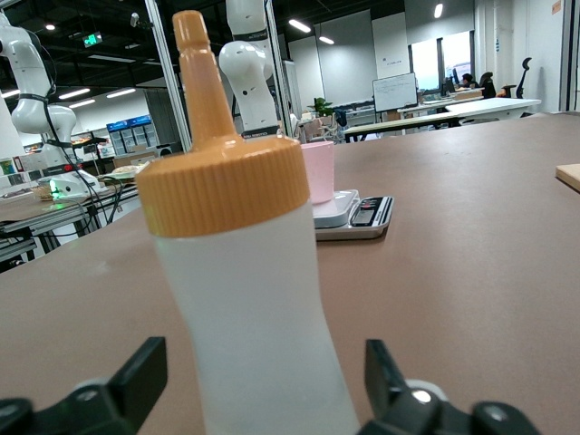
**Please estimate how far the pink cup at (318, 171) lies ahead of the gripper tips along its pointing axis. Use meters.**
0.342 meters ahead.

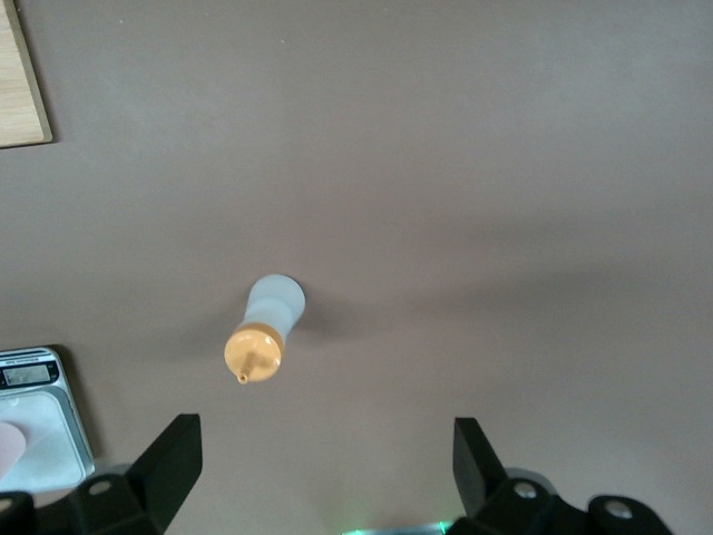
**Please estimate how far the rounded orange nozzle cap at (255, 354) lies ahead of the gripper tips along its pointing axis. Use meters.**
0.238 meters ahead.

